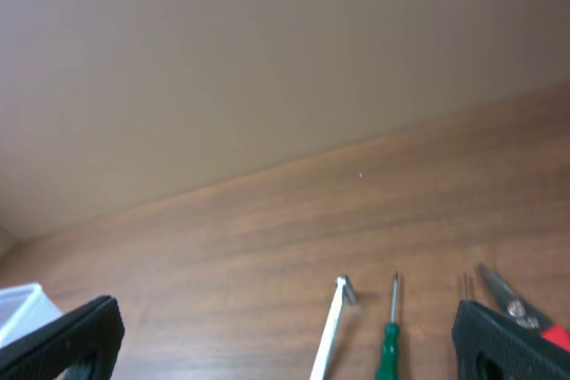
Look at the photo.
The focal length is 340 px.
Distance and direction, both horizontal and vertical, from the gripper's aim to the green screwdriver at pixel <392, 330>? [centimeters] Answer: right by 9.3 and down by 17.0
Along the approach axis, how far is the green screwdriver at pixel <392, 330> ahead of the jaws? [centimeters] Answer: 15.3
